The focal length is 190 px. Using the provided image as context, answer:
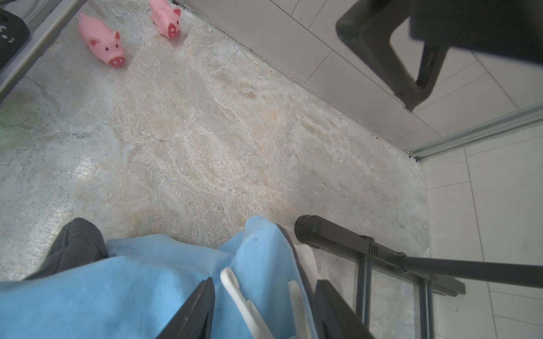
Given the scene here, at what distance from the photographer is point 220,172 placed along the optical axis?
0.263 metres

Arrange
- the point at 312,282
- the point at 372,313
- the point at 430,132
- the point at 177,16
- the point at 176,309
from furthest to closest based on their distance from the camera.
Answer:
the point at 430,132
the point at 372,313
the point at 177,16
the point at 312,282
the point at 176,309

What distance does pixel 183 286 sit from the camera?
111 mm

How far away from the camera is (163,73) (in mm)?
263

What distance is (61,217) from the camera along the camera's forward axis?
0.183 meters

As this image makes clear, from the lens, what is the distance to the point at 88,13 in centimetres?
24.1

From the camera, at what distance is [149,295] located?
0.101m

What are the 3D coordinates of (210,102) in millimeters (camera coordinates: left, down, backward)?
(78, -108, -283)

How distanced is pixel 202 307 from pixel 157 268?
4.8 cm

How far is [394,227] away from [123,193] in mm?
475

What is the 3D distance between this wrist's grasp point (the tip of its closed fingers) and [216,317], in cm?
2.9

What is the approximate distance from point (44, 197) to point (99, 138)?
7.1cm

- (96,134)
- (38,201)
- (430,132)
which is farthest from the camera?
(430,132)

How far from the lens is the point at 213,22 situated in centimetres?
37.9

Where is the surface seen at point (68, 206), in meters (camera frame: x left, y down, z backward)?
(0.192, 0.024, -0.187)

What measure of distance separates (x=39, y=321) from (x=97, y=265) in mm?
24

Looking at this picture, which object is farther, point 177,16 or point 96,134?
point 177,16

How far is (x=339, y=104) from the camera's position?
1.508 feet

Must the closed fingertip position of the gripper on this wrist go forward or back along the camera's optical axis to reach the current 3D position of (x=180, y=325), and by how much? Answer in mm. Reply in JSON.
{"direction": "back", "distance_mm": 30}

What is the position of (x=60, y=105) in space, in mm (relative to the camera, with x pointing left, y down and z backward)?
(218, -76, -205)

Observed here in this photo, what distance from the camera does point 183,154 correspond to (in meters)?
0.248

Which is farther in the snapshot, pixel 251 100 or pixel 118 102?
pixel 251 100

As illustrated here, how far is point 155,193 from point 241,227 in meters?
0.112

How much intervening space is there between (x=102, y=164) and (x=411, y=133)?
0.623m

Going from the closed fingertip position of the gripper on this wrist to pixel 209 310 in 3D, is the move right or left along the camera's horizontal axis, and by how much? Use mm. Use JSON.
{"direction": "left", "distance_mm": 25}

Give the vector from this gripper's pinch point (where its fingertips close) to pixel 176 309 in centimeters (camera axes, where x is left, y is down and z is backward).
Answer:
(4.7, 1.4, -0.7)

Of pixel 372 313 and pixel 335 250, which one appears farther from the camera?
pixel 372 313
